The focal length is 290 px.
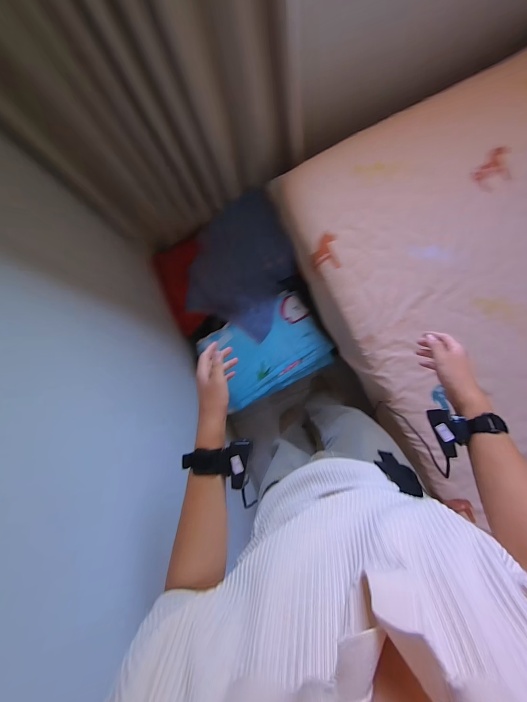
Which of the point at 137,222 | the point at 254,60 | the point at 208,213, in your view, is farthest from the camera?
the point at 208,213

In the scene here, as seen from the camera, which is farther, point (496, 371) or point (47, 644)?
point (496, 371)

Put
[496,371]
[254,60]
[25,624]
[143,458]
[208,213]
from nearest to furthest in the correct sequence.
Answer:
[25,624], [143,458], [254,60], [496,371], [208,213]

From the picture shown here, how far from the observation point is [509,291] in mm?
897

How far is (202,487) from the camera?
0.415m

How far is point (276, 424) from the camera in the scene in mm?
1486

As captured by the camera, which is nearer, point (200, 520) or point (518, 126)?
point (200, 520)

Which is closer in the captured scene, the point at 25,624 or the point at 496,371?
the point at 25,624

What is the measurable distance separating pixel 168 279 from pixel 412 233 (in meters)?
1.118

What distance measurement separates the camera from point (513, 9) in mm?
934

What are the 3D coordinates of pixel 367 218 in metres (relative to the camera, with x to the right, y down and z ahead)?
(0.348, -0.443, 0.958)

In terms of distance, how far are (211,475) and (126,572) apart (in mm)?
284

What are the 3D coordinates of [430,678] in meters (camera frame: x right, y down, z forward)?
(0.079, 0.155, 0.135)

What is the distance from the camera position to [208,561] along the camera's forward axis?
382 mm

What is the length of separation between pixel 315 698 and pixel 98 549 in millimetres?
468

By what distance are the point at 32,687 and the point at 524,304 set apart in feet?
4.474

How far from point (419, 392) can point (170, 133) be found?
1098mm

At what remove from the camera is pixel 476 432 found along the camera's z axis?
0.409 m

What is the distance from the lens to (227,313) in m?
1.285

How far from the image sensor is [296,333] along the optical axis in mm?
1210

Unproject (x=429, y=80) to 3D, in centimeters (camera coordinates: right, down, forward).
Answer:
(59.1, -96.5, 101.7)

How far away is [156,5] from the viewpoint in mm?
581

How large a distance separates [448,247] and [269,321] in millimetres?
682
